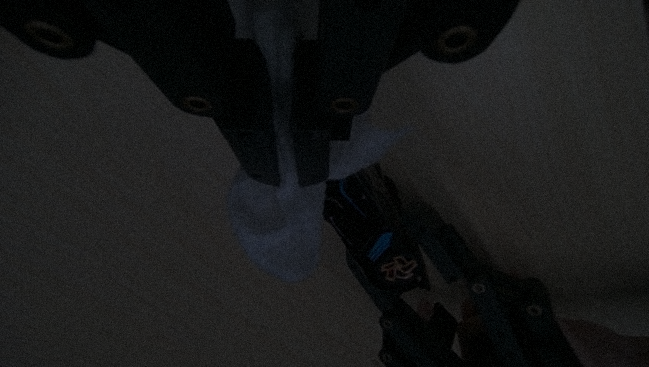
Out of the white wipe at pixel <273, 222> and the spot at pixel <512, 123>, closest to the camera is the white wipe at pixel <273, 222>.
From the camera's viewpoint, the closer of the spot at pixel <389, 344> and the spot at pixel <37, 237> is the spot at pixel <389, 344>.
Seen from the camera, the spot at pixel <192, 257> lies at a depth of 24.8 cm.
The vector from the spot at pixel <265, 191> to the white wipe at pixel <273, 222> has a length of 1.1 cm.
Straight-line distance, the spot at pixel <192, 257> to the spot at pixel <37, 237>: 11.0 cm.
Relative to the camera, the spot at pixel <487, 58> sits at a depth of 16.0 cm.
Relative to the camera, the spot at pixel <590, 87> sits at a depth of 16.7 cm.
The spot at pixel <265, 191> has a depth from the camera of 11.8 cm.
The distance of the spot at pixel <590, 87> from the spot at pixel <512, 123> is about 3.8 cm.
